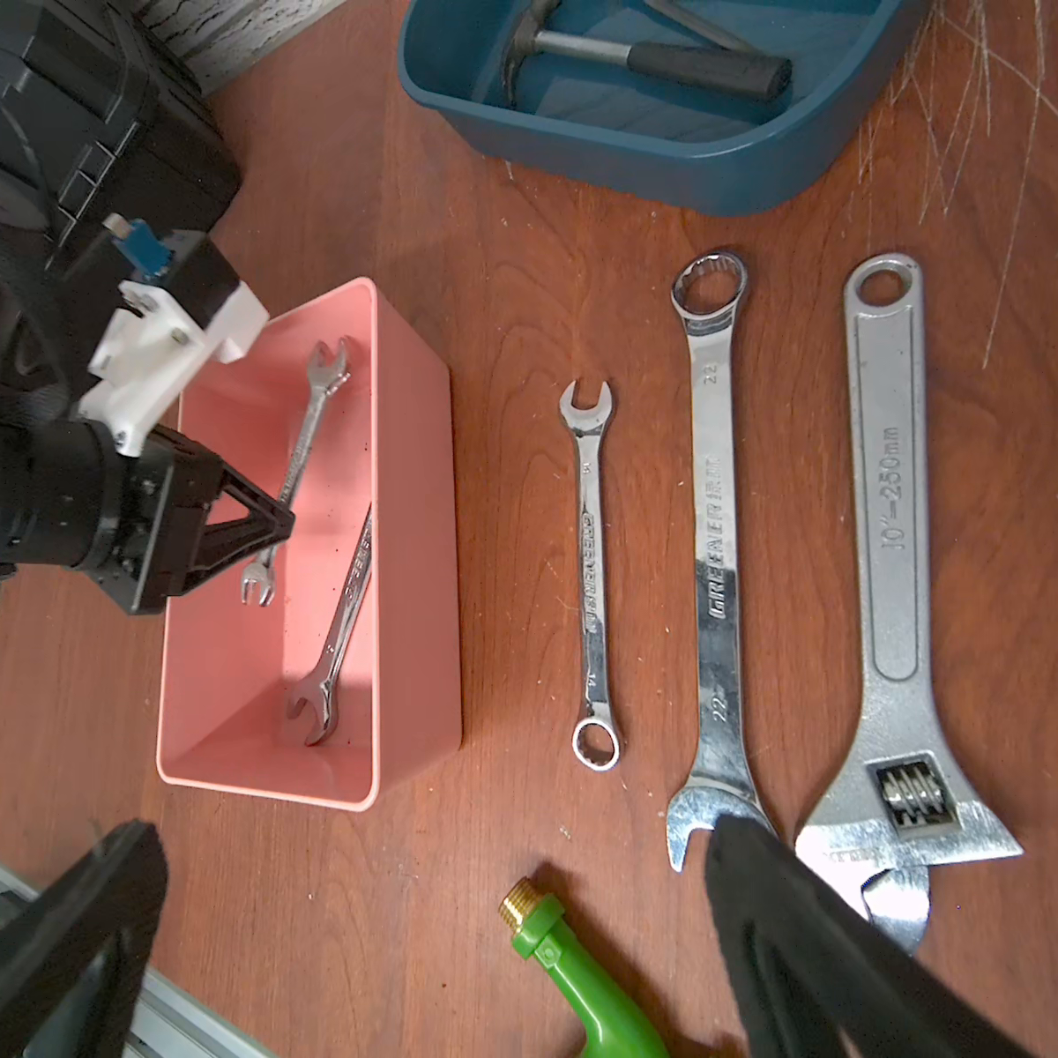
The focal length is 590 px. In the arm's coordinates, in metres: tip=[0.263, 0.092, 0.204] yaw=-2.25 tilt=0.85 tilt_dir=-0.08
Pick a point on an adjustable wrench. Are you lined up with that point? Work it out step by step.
Adjustable wrench: pixel (889, 549)
Going straight down, the gripper lands at: (692, 733)
Gap right in the image ≈ 0.077 m
Gap up in the image ≈ 0.069 m
Image right, in the arm's axes = (cos(yaw), sin(yaw)) = (cos(-2.25), sin(-2.25)) = (-0.628, -0.778)
Image up, in the arm's axes = (-sin(yaw), cos(yaw)) = (0.778, -0.628)
Move = gap right * image right + gap up * image up = 0.077 * (-0.628, -0.778) + 0.069 * (0.778, -0.628) = (0.005, -0.103) m
New position = tip + move = (0.263, 0.092) + (0.005, -0.103) = (0.268, -0.011) m
Length of the move = sqrt(0.005^2 + (-0.103)^2) = 0.103 m
Lined up (within 0.02 m)? 0.103 >= 0.02, so no
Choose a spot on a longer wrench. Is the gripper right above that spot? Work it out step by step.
Longer wrench: pixel (716, 549)
Going straight down, the gripper lands at: (692, 733)
Gap right in the image ≈ 0.016 m
Gap up in the image ≈ 0.074 m
Image right, in the arm's axes = (cos(yaw), sin(yaw)) = (cos(-2.25), sin(-2.25)) = (-0.628, -0.778)
Image up, in the arm's axes = (-sin(yaw), cos(yaw)) = (0.778, -0.628)
Move = gap right * image right + gap up * image up = 0.016 * (-0.628, -0.778) + 0.074 * (0.778, -0.628) = (0.048, -0.059) m
New position = tip + move = (0.263, 0.092) + (0.048, -0.059) = (0.311, 0.033) m
Length of the move = sqrt(0.048^2 + (-0.059)^2) = 0.076 m
Lined up (within 0.02 m)? 0.076 >= 0.02, so no
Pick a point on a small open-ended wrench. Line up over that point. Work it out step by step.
Small open-ended wrench: pixel (307, 429)
Going straight down, the gripper lands at: (692, 733)
Gap right in the image ≈ -0.205 m
Gap up in the image ≈ 0.156 m
Image right, in the arm's axes = (cos(yaw), sin(yaw)) = (cos(-2.25), sin(-2.25)) = (-0.628, -0.778)
Image up, in the arm's axes = (-sin(yaw), cos(yaw)) = (0.778, -0.628)
Move = gap right * image right + gap up * image up = -0.205 * (-0.628, -0.778) + 0.156 * (0.778, -0.628) = (0.250, 0.062) m
New position = tip + move = (0.263, 0.092) + (0.250, 0.062) = (0.513, 0.154) m
Length of the move = sqrt(0.250^2 + 0.062^2) = 0.258 m
Lined up to begin with (within 0.02 m)? 0.258 >= 0.02, so no
